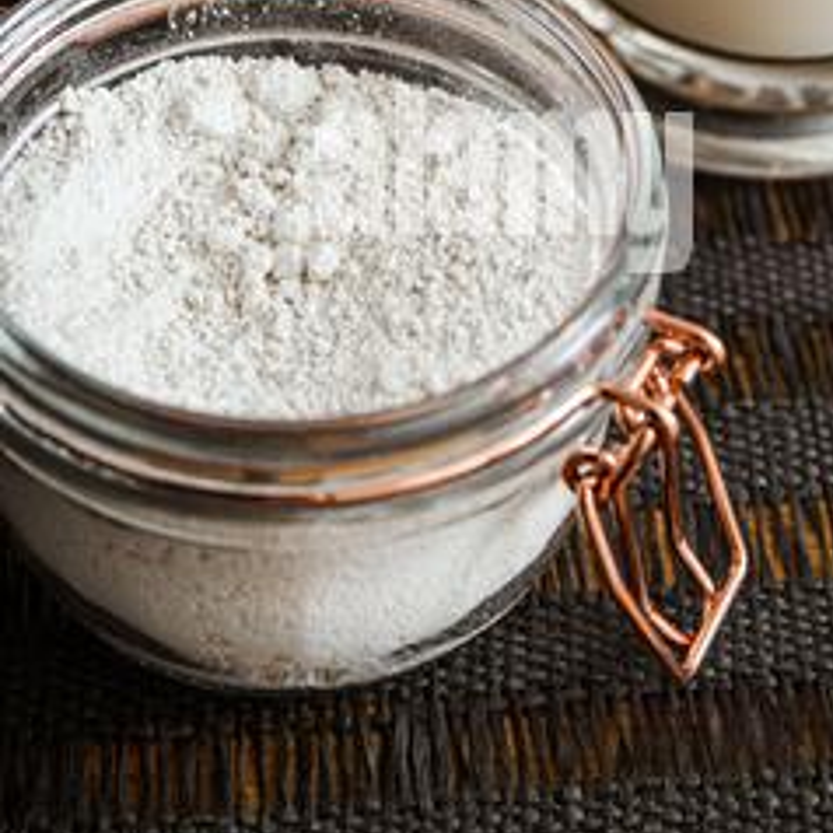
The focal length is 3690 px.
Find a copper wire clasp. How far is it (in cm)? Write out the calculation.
Position in the image: (617, 474)
Opposite edges: (652, 313), (680, 680)
Apparent size = sqrt((680 - 652)**2 + (680 - 313)**2) = 368 px
True size ~ 5.2 cm
Distance = focal length * true size / apparent size = 3690 * 5.2 / 368 = 52.1 cm
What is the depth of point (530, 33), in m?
0.547
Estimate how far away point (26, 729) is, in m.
0.535
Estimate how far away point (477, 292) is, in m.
0.521
